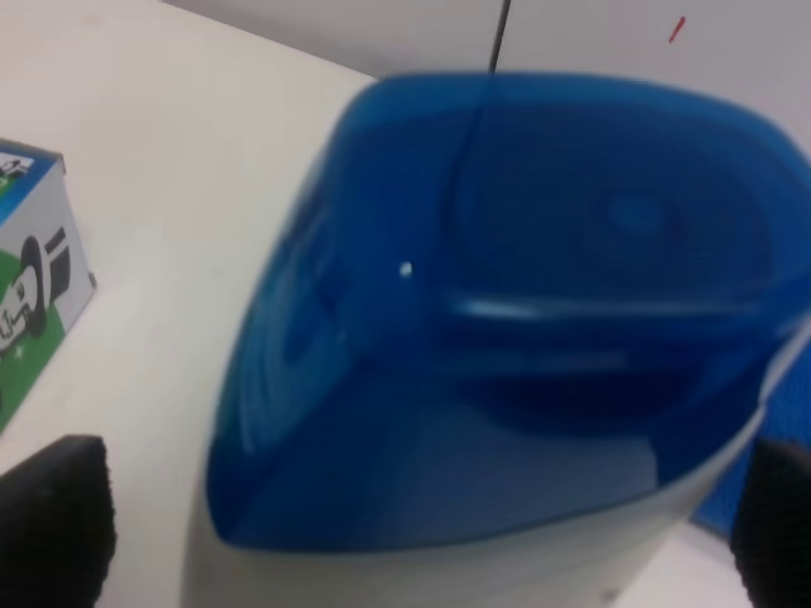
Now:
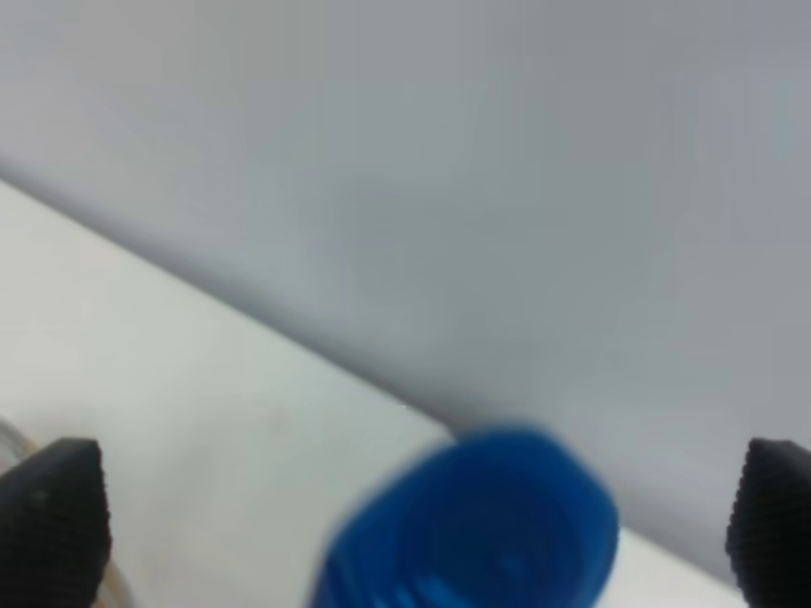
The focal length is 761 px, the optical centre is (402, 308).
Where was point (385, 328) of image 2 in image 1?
out of view
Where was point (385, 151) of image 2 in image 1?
out of view
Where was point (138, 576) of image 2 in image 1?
out of view
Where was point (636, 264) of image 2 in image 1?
out of view
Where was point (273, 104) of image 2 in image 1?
out of view
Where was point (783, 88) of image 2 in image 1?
out of view
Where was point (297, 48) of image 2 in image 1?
out of view
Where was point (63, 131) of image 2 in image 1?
out of view
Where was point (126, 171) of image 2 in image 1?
out of view
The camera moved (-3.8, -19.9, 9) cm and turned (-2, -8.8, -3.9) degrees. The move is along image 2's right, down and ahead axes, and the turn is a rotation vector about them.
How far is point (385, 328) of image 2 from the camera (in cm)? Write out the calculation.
In image 1: out of view, so can't triangulate
Depth by eye ~ 30.2 cm
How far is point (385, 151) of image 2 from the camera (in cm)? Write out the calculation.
In image 1: out of view, so can't triangulate
Depth by eye ~ 23.2 cm
